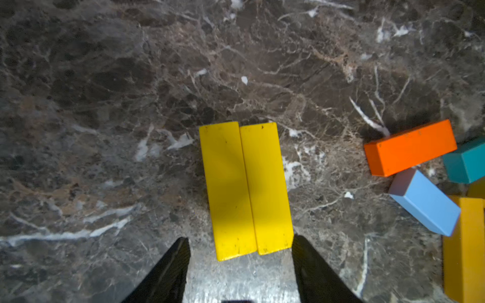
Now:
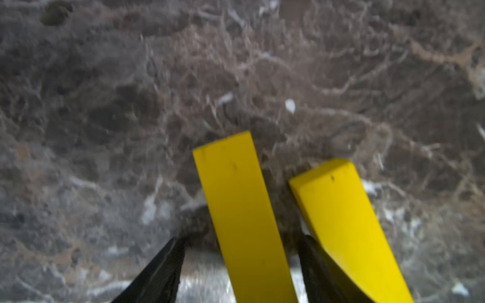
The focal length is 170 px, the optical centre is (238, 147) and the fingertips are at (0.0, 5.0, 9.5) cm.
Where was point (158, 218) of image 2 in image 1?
[149, 156]
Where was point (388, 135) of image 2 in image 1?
[303, 101]
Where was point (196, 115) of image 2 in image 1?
[180, 82]
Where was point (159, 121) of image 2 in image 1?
[151, 85]
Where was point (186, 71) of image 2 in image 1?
[173, 52]
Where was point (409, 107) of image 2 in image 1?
[313, 85]
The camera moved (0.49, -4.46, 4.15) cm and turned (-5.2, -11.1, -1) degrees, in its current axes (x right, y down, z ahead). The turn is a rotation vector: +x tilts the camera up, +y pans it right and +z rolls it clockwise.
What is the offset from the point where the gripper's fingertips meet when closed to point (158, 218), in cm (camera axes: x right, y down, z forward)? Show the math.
In image 1: (149, 156)
Lens distortion: small
Without the rotation = (149, 156) rotated by (5.2, 11.1, 1) degrees = (188, 139)
Parallax in y = 139 - 218 = -79 px
Pixels from centre = 139 - 147 = -8 px
Depth = (focal length × move down - pixels from centre × move ahead) / parallax = (170 × (-4.46) - (-8) × 4.15) / (-79) = (-758.2 - (-33.2)) / (-79) = -725 / (-79) = 9.2 cm
Right of the camera ≈ -4.3 cm
Down from the camera ≈ 3.6 cm
From the fingertips = (right, down, depth) - fingertips = (-4.3, 3.6, 9.2) - (0.0, 5.0, 9.5) = (-4.3, -1.4, -0.3) cm
Would the fingertips close on that exact spot? maybe
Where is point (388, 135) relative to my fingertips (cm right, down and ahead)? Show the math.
In image 1: (303, 101)
Lens distortion: small
Without the rotation = (303, 101) rotated by (5.2, 11.1, 1) degrees = (348, 80)
Parallax in y = 80 - 135 = -55 px
Pixels from centre = 80 - 147 = -67 px
Depth = (focal length × move down - pixels from centre × move ahead) / parallax = (170 × (-4.46) - (-67) × 4.15) / (-55) = (-758.2 - (-278.05)) / (-55) = -480.15 / (-55) = 8.7 cm
Right of the camera ≈ 7.8 cm
Down from the camera ≈ -0.5 cm
From the fingertips = (right, down, depth) - fingertips = (7.8, -0.5, 8.7) - (0.0, 5.0, 9.5) = (7.8, -5.5, -0.8) cm
Would the fingertips close on that exact spot? no
